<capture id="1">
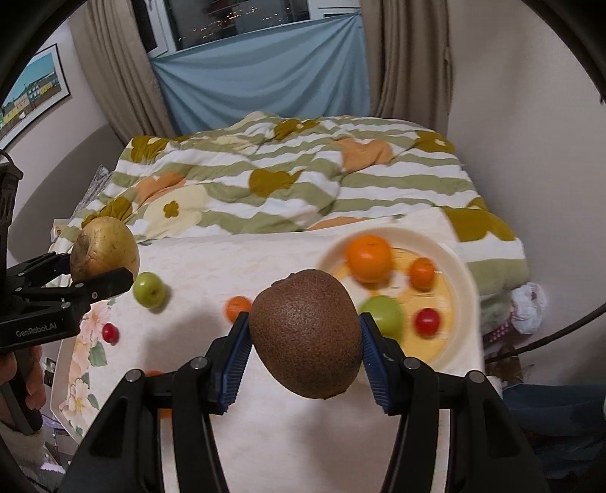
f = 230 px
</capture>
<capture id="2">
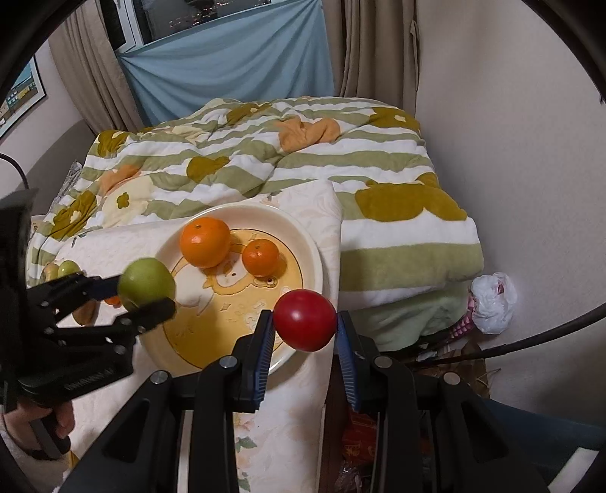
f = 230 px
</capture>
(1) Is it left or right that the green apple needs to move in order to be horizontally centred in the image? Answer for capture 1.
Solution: right
